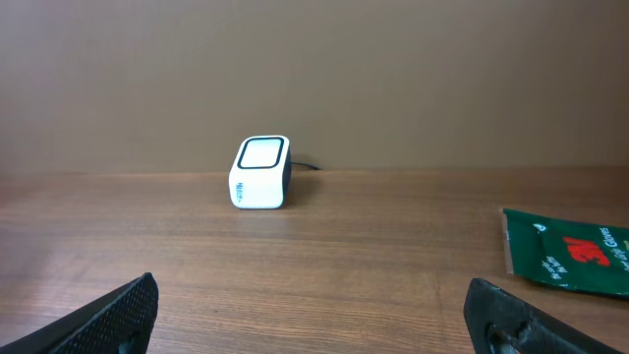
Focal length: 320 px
> Does aligning the hand with the packet involve moving right?
Yes.
> Forward distance along the tool axis, fingertips to the packet?
That'd be 0.209m.
